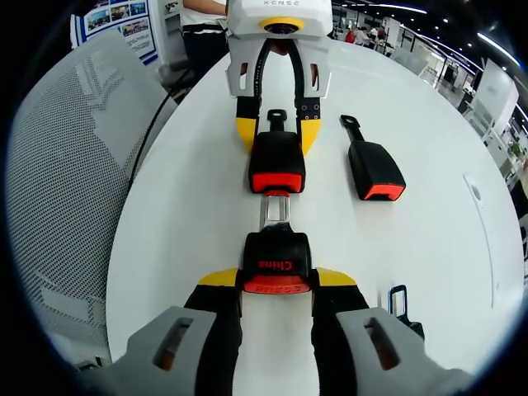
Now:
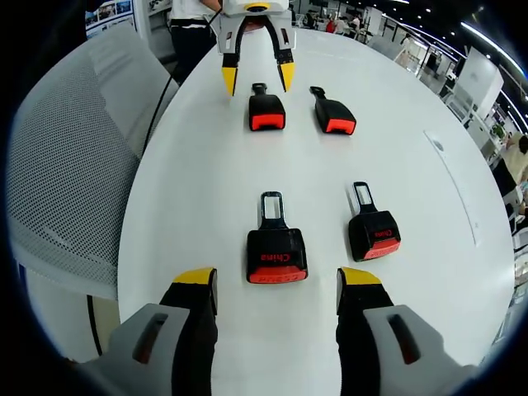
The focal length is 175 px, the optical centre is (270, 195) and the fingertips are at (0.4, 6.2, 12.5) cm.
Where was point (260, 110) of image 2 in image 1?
[271, 164]
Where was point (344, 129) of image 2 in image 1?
[388, 194]
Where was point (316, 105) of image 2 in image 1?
[351, 150]
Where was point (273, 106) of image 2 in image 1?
[290, 157]
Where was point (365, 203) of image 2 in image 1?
[398, 314]
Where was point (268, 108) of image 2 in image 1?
[283, 161]
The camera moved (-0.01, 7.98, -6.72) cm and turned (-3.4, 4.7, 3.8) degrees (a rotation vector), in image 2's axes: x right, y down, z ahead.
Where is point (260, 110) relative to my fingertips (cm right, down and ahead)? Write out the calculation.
In image 1: (271, 164)
Lens distortion: too large to triangulate
Estimated depth: about 21.9 cm
Right of the camera: about -1.4 cm
Down from the camera: about -11.7 cm
Offset = (right, down, depth) - fingertips = (-1.4, -11.7, 21.9) - (0.4, 6.2, 12.5) = (-1.8, -17.9, 9.4) cm
Between the fingers? no
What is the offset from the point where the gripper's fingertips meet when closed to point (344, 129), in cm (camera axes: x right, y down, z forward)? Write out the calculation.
In image 1: (388, 194)
Lens distortion: too large to triangulate
Estimated depth: about 23.0 cm
Right of the camera: about 11.0 cm
Down from the camera: about -9.9 cm
Offset = (right, down, depth) - fingertips = (11.0, -9.9, 23.0) - (0.4, 6.2, 12.5) = (10.6, -16.1, 10.5) cm
Between the fingers? no
